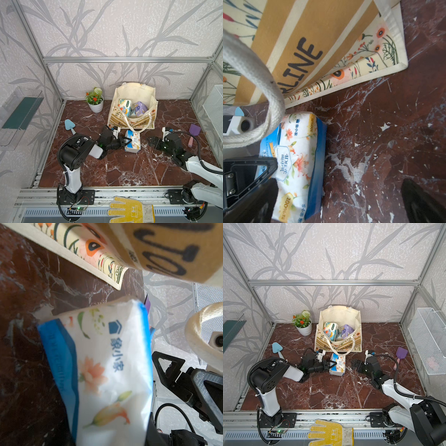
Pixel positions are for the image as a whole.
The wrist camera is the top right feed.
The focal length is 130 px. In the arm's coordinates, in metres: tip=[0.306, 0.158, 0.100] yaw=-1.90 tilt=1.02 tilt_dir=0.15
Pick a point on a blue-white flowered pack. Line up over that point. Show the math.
Blue-white flowered pack: pixel (297, 164)
Spot straight below the gripper: (382, 177)
Offset right in the picture: about -0.086 m
Offset up in the picture: about 0.015 m
Picture right, in the arm's axes = (cos(yaw), sin(yaw)) = (cos(-1.90), sin(-1.90)) = (-0.323, -0.946)
Picture up, in the arm's axes = (-sin(yaw), cos(yaw)) = (0.946, -0.323)
Move = offset right * picture right + offset up * picture up = -0.086 * (-0.323, -0.946) + 0.015 * (0.946, -0.323) = (0.042, 0.077) m
Goal = tip + move = (0.306, 0.158) + (0.042, 0.077) = (0.348, 0.235) m
Length of the move = sqrt(0.042^2 + 0.077^2) = 0.088 m
Lined up to begin with (within 0.02 m)? 0.088 >= 0.02, so no
